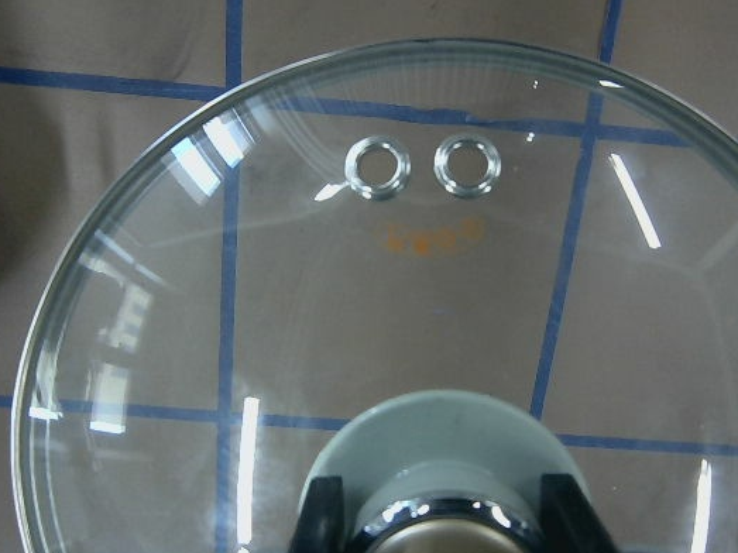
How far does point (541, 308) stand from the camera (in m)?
0.47

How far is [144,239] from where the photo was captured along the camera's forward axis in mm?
211

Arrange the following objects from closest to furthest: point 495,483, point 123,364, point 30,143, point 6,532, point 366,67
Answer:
point 495,483 < point 366,67 < point 123,364 < point 30,143 < point 6,532

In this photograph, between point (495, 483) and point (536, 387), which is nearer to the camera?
point (495, 483)

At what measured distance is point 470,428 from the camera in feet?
0.52

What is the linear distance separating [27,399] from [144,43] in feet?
0.94

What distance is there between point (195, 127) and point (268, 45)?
241 mm

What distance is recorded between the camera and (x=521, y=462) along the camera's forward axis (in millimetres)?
153

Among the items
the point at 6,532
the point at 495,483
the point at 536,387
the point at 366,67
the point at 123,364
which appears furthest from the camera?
the point at 6,532

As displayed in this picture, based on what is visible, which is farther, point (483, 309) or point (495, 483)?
point (483, 309)

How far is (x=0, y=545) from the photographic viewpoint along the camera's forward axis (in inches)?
21.37

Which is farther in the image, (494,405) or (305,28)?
(305,28)

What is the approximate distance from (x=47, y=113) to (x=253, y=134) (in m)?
0.29

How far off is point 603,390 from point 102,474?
1.219 ft

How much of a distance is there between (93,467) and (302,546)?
12.6 centimetres

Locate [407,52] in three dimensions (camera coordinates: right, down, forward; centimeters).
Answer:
(1.2, -6.8, 19.6)

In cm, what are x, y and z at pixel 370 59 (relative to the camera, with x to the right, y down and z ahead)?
(0.0, -6.6, 19.7)

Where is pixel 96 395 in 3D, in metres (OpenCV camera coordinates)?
(-0.092, 0.040, 0.224)

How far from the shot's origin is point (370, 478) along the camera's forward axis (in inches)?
6.02

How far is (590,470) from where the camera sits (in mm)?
489

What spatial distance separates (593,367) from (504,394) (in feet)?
0.23

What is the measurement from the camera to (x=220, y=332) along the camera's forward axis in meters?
0.41

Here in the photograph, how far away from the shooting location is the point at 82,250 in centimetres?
19.6
